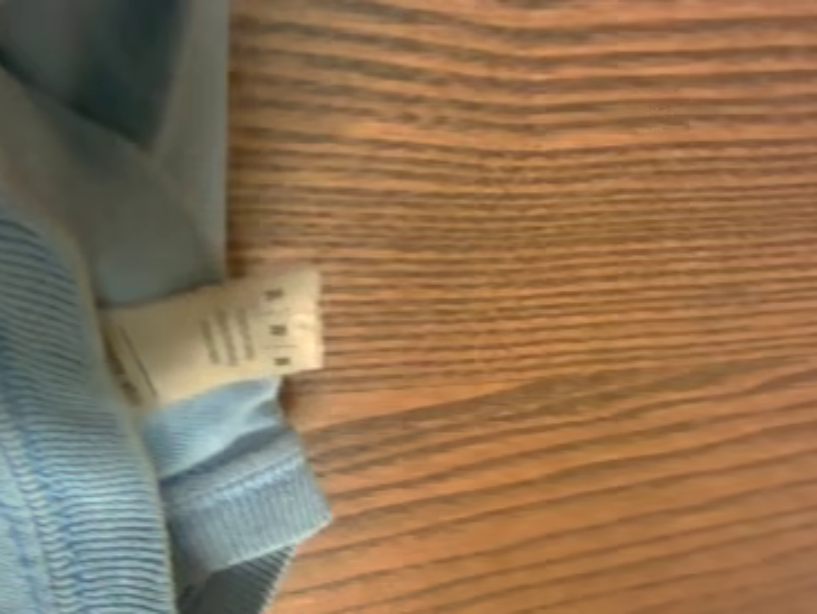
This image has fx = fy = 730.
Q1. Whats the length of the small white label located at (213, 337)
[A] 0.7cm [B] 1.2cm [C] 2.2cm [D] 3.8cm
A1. D

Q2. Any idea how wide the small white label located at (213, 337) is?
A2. 1.7cm.

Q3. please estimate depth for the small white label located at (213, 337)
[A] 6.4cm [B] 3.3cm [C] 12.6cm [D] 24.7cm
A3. C

